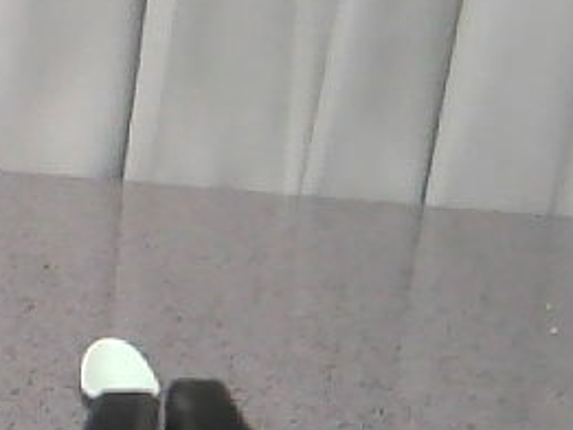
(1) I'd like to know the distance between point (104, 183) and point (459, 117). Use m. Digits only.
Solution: 0.269
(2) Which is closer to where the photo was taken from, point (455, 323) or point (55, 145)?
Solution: point (455, 323)
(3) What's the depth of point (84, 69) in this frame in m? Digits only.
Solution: 0.759
